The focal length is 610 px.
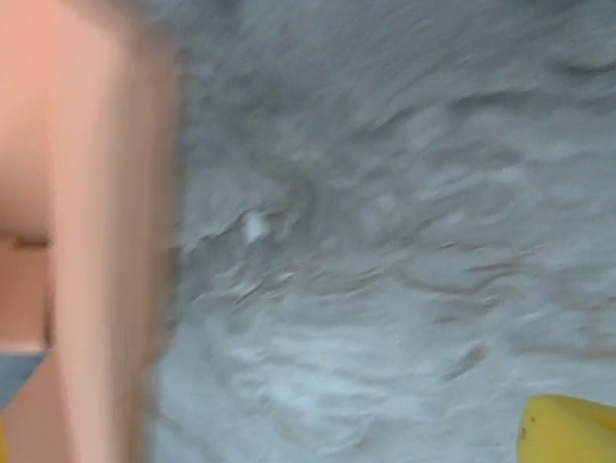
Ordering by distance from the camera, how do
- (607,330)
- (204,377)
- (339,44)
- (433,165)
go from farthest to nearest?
1. (204,377)
2. (339,44)
3. (433,165)
4. (607,330)

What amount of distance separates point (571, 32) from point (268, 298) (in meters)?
0.207

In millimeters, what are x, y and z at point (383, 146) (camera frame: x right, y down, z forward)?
(32, -37, 265)

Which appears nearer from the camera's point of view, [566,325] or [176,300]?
[566,325]

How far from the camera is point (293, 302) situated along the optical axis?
0.325 metres

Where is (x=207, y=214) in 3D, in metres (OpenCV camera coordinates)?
(-0.065, -0.011, 0.389)

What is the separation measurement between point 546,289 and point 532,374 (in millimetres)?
31

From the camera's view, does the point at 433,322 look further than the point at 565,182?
Yes

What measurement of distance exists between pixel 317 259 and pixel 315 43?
106 millimetres

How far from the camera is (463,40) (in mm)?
228

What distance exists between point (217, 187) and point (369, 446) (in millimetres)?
175

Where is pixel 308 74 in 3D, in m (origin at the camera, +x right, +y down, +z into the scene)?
(0.000, -0.077, 0.299)

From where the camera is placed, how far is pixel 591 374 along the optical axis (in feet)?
0.670

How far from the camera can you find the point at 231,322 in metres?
0.377

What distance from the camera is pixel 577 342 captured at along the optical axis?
20.7cm

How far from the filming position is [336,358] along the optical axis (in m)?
0.302

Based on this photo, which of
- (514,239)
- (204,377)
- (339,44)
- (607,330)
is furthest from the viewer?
(204,377)

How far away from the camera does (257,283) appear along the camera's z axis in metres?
0.351

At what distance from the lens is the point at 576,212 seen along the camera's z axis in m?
0.202

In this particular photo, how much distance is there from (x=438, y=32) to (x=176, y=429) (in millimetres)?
344

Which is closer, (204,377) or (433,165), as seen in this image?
(433,165)

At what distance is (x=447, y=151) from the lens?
0.784ft

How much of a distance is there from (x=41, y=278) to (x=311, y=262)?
135 millimetres
